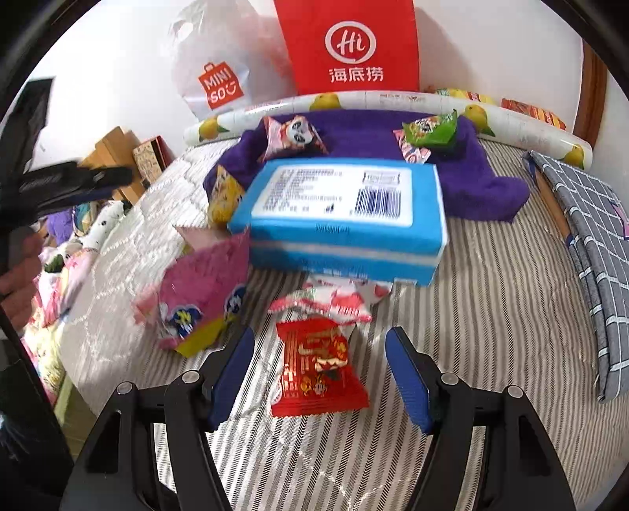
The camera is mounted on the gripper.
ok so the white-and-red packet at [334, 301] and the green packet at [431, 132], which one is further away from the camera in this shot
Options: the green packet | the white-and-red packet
the green packet
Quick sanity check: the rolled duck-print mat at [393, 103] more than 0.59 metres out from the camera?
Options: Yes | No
No
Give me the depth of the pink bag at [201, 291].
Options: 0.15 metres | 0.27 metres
0.15 metres
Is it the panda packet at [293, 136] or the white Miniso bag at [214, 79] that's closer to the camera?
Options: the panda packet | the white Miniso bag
the panda packet
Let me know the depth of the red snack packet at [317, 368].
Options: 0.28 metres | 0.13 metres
0.13 metres
